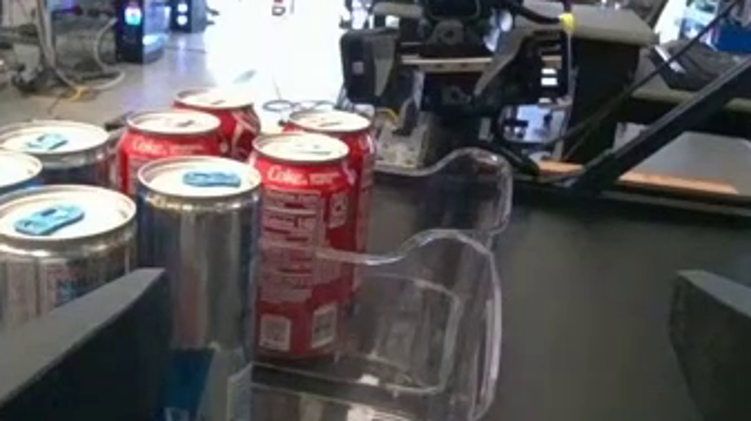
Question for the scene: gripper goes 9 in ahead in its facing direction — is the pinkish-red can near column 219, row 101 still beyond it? Yes.
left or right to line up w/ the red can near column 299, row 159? left
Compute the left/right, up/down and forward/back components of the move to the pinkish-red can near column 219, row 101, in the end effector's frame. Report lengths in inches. left 4.5, down 2.5, forward 14.8
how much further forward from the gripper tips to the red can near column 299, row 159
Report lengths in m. 0.280
